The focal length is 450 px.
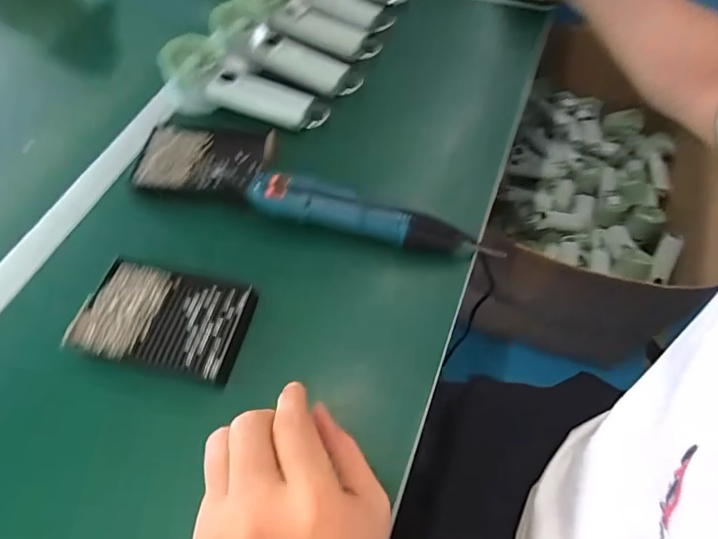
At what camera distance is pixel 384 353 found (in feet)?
1.714

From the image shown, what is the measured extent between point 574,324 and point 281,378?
724 mm

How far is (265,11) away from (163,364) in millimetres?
465

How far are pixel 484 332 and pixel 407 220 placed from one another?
0.642m

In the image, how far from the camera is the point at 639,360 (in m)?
0.976

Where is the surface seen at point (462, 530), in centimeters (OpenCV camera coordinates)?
(11.9, 30.1, 51.4)

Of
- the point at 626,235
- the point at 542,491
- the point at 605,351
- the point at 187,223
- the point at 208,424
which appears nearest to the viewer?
the point at 542,491

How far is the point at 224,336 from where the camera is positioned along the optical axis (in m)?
0.382

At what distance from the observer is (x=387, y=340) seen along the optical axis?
0.517 m

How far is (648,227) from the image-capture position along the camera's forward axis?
106.2 cm

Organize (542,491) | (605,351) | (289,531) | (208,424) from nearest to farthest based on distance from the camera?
(289,531)
(542,491)
(208,424)
(605,351)

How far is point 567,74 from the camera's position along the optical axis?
111.2 centimetres

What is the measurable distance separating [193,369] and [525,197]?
2.895 ft

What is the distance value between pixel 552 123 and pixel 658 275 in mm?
493

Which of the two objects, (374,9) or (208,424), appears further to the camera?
(374,9)

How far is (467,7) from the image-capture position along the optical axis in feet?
2.157

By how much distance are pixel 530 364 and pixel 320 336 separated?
0.665m

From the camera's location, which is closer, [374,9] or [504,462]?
[504,462]

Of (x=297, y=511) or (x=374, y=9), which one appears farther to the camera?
(x=374, y=9)

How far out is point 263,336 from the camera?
497 millimetres

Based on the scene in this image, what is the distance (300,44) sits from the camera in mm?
556

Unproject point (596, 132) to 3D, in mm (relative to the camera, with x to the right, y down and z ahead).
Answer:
(645, -372, 1214)

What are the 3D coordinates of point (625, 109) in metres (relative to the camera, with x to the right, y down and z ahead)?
(0.711, -0.428, 1.194)
